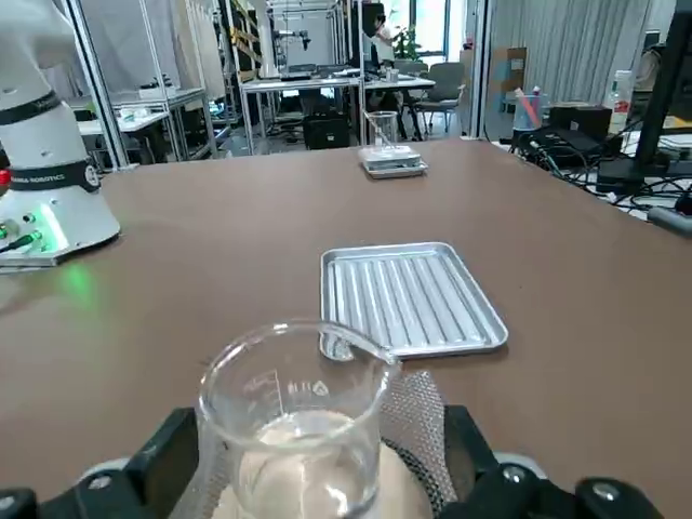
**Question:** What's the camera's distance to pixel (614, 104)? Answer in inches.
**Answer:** 47.4 in.

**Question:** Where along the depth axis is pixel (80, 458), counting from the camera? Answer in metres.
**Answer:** 0.344 m.

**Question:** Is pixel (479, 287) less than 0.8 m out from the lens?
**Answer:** Yep.

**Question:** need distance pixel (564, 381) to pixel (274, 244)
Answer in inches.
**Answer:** 18.8 in.

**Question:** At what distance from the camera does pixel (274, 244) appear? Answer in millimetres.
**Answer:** 708 mm.

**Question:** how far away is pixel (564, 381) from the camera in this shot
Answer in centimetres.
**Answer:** 39.1 cm.

